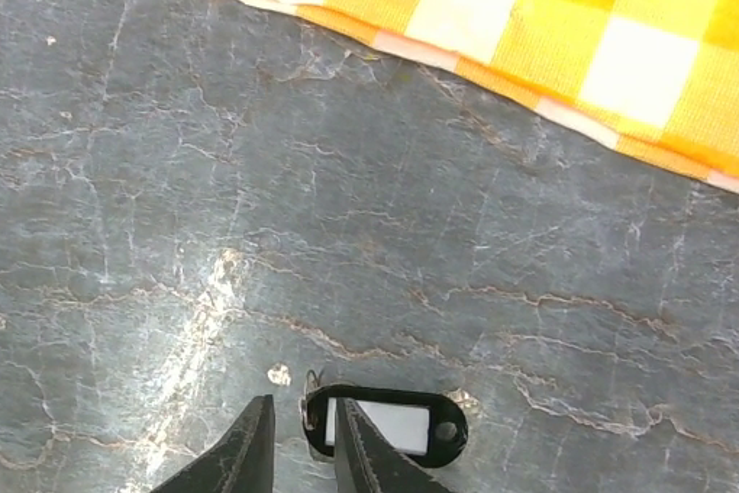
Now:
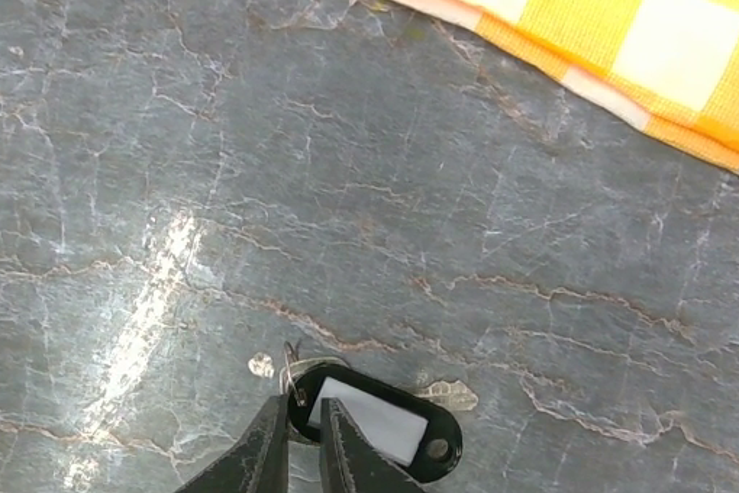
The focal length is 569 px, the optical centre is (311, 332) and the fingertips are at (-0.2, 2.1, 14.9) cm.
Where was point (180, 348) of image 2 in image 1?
[208, 362]
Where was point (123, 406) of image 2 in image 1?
[160, 415]
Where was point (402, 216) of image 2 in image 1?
[399, 237]
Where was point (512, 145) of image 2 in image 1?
[495, 169]
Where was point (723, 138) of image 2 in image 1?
[687, 151]
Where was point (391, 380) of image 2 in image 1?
[396, 385]
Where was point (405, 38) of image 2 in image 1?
[394, 82]
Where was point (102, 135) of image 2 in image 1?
[137, 181]
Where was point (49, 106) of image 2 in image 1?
[93, 159]
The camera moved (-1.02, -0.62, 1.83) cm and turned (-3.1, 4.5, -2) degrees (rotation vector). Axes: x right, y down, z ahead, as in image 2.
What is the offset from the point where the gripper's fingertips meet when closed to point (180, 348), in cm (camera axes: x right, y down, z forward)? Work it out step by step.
Match in image 1: (208, 362)
Lens distortion: small
Without the rotation = (208, 362) rotated by (3.1, -4.5, 2) degrees = (161, 327)
Parallax in y = 327 - 348 = -21 px
Pixels from centre = 327 - 332 = -5 px
Depth = (focal length * move down - pixels from centre * move ahead) / parallax = (569 * (-0.62) - (-5) * 1.83) / (-21) = (-352.78 - (-9.15)) / (-21) = -343.63 / (-21) = 16.4 cm
Right of the camera = (x - centre x) * depth / focal length = (180 - 311) * 16.4 / 569 = -3.8 cm
Down from the camera = (y - centre y) * depth / focal length = (348 - 332) * 16.4 / 569 = 0.5 cm
Offset = (right, down, depth) - fingertips = (-3.8, 0.5, 16.4) - (-0.2, 2.1, 14.9) = (-3.6, -1.6, 1.5) cm
Would closing now pinch that exact spot? no
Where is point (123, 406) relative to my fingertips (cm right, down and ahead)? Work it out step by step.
Match in image 1: (160, 415)
Lens distortion: small
Without the rotation = (160, 415) rotated by (3.1, -4.5, 2) degrees = (110, 379)
Parallax in y = 379 - 406 = -27 px
Pixels from centre = 379 - 332 = 47 px
Depth = (focal length * move down - pixels from centre * move ahead) / parallax = (569 * (-0.62) - 47 * 1.83) / (-27) = (-352.78 - 86.01) / (-27) = -438.79 / (-27) = 16.3 cm
Right of the camera = (x - centre x) * depth / focal length = (123 - 311) * 16.3 / 569 = -5.4 cm
Down from the camera = (y - centre y) * depth / focal length = (406 - 332) * 16.3 / 569 = 2.1 cm
Offset = (right, down, depth) - fingertips = (-5.4, 2.1, 16.3) - (-0.2, 2.1, 14.9) = (-5.2, 0.0, 1.4) cm
Would closing now pinch that exact spot? no
